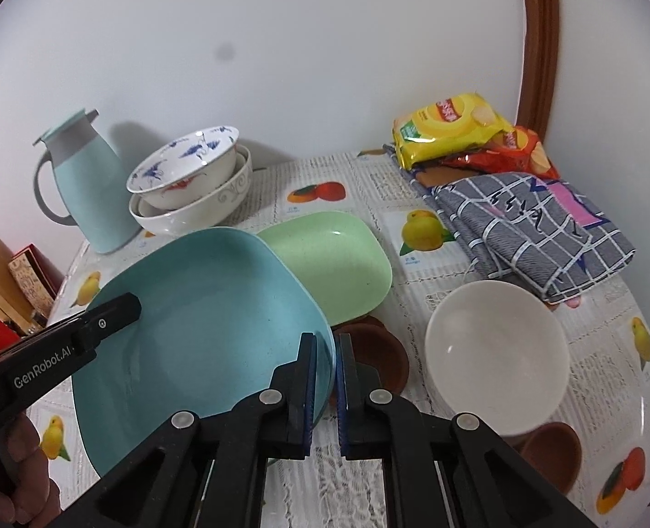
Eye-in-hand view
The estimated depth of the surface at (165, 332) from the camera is 16.0 centimetres.
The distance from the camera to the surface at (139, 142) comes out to 39.7 centimetres.
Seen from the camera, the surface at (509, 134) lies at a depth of 36.2 centimetres.
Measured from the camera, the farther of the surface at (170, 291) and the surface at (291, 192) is the surface at (291, 192).
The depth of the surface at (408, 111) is 45.3 centimetres.
